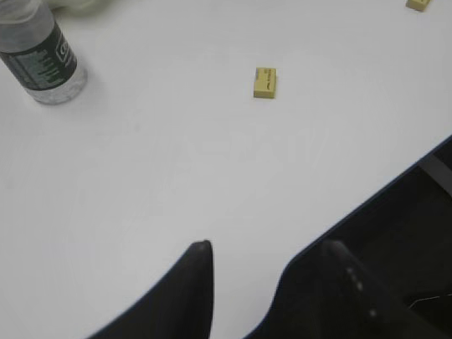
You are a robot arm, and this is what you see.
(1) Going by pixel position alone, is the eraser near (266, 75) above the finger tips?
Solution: yes
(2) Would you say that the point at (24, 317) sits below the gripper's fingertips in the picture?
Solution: yes
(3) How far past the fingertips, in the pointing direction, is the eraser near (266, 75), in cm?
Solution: 32.4 centimetres
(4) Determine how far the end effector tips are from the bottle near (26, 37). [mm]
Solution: 333 millimetres
